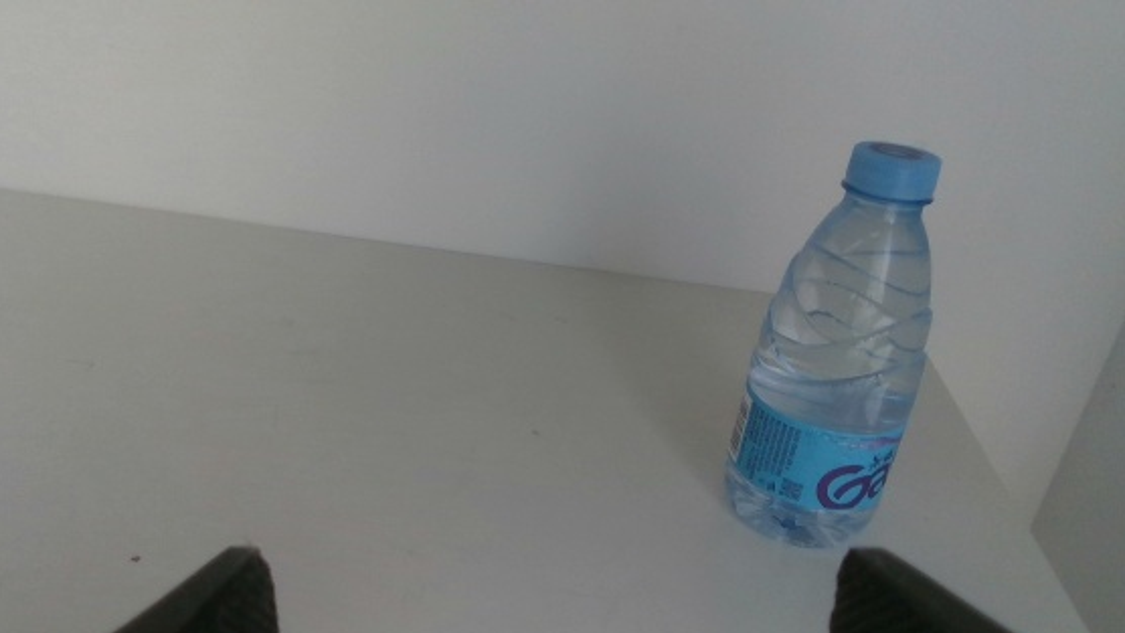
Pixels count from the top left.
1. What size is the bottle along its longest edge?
0.163 metres.
